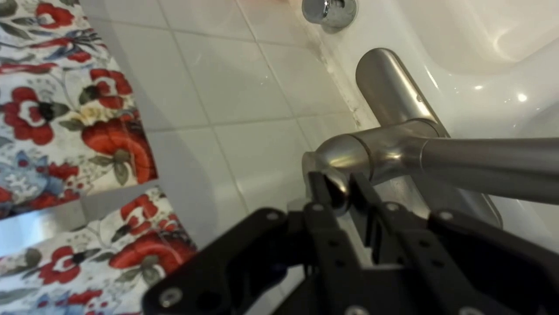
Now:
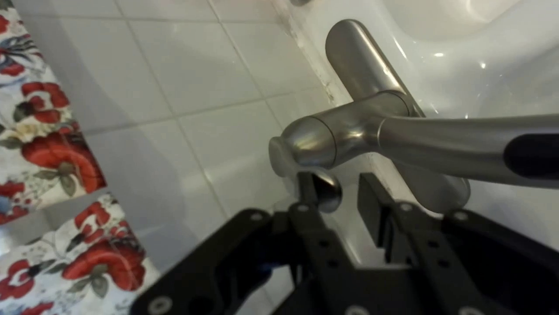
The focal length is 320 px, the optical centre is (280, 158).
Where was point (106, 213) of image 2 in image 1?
[154, 206]
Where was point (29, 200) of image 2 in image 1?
[81, 185]
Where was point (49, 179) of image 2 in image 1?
[103, 165]
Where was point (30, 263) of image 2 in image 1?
[74, 250]
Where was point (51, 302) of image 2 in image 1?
[100, 290]
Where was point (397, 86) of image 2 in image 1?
[428, 115]
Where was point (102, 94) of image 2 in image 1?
[145, 97]
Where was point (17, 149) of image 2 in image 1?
[78, 132]
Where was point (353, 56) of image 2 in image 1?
[383, 84]
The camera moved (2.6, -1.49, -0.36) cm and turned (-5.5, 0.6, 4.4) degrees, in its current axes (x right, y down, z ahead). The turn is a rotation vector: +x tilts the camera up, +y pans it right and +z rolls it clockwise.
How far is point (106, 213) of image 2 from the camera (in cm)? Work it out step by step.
Match in image 1: (154, 206)
Lens distortion: small
With the camera's turn undone = (154, 206) rotated by (5.5, -0.6, -4.4) degrees = (154, 185)
Parallax in x = 154 − 106 = 48 px
Pixels from centre = 154 − 280 = -126 px
Depth = (focal length × move right − pixels from centre × move ahead) / parallax = (320 × 2.6 − (-126) × (-0.36)) / 48 = (832 − 45.36) / 48 = 786.64 / 48 = 16.4 cm
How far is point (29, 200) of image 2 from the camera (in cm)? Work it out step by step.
Match in image 1: (81, 185)
Lens distortion: small
With the camera's turn undone = (81, 185) rotated by (5.5, -0.6, -4.4) degrees = (79, 170)
Parallax in x = 79 − 29 = 50 px
Pixels from centre = 79 − 280 = -201 px
Depth = (focal length × move right − pixels from centre × move ahead) / parallax = (320 × 2.6 − (-201) × (-0.36)) / 50 = (832 − 72.36) / 50 = 759.64 / 50 = 15.2 cm
